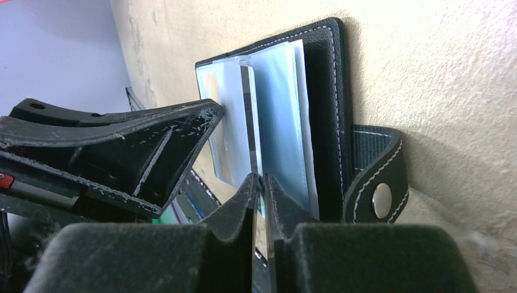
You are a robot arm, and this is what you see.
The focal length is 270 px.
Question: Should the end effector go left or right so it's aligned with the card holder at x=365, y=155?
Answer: I'm going with right.

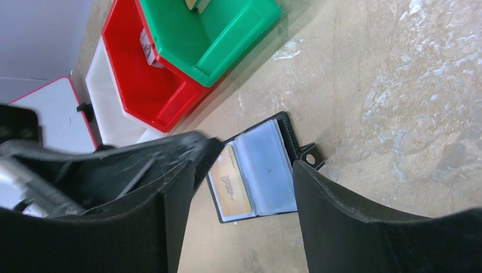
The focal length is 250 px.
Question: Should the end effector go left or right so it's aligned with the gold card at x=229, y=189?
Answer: I'm going with left.

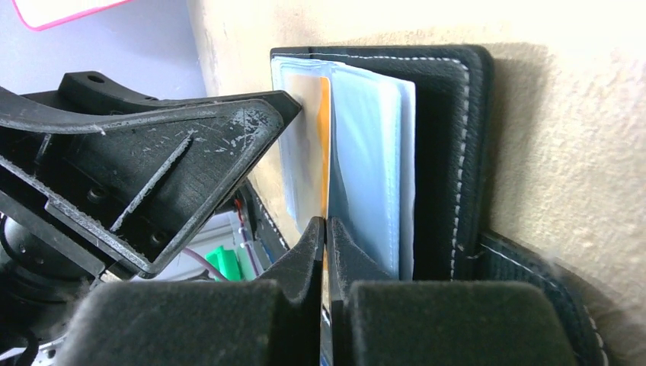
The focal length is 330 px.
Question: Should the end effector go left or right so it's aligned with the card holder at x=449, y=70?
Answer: I'm going with right.

